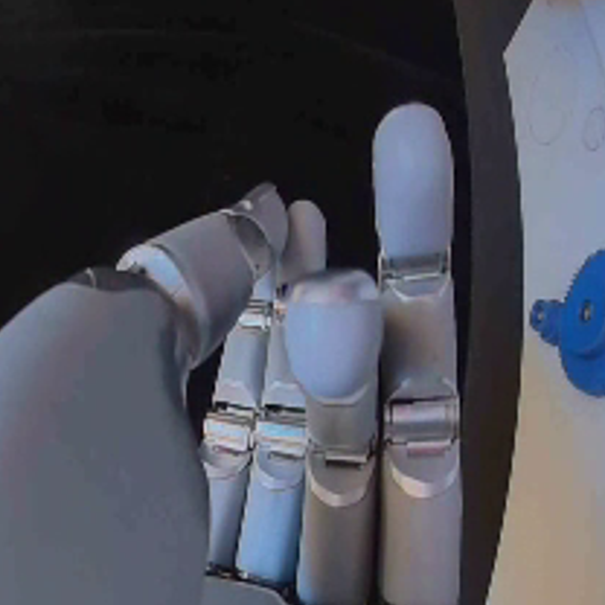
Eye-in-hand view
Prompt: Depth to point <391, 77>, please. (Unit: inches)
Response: 28.5

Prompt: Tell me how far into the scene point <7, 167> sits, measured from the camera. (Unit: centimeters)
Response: 60.1

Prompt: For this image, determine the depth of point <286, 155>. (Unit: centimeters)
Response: 65.1

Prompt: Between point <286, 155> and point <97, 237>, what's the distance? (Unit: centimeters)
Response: 33.1

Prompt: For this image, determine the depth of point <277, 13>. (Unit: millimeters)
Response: 746

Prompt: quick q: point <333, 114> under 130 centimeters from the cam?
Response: Yes

